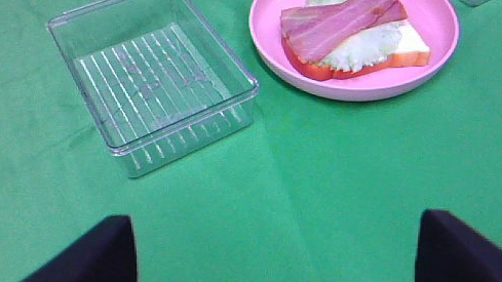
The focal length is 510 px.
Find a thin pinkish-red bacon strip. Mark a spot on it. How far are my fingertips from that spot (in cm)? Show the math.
Where the fingertips would meet: pixel (273, 248), depth ≈ 12.1 cm
Thin pinkish-red bacon strip: pixel (313, 30), depth ≈ 50.7 cm
Ahead = object depth - fingertip depth = 50.7 - 12.1 = 38.6 cm
Right of the fingertips ≈ 4.0 cm
Down from the fingertips ≈ -11.7 cm
Distance = sqrt(ahead^2 + right^2 + down^2) = sqrt(38.6^2 + 4.0^2 + (-11.7)^2) = 40.5 cm
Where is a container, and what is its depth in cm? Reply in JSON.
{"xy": [165, 88], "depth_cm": 49.7}
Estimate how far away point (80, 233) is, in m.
0.397
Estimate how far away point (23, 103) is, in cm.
48.8
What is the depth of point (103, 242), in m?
0.100
